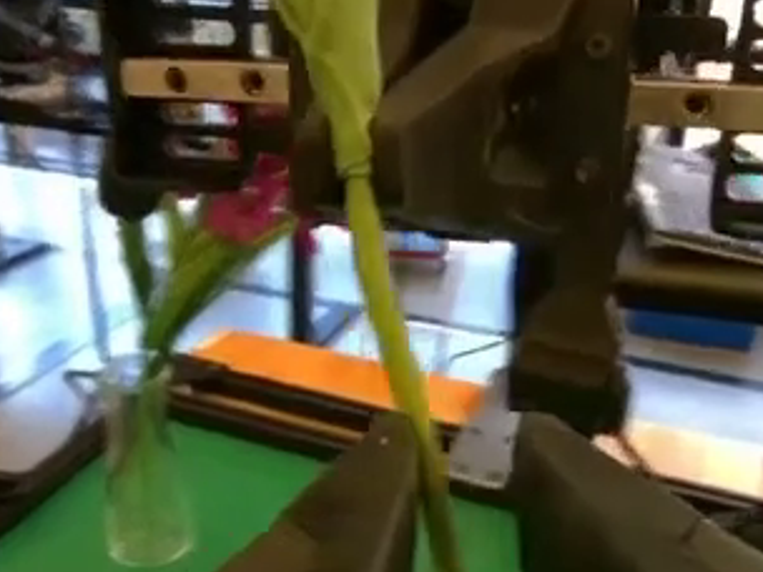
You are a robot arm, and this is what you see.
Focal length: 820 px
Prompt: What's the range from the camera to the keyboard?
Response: Depth: 989 mm.

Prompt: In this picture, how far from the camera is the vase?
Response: I'd say 547 mm.

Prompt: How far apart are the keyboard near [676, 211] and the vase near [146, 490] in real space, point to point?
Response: Just about 716 mm.

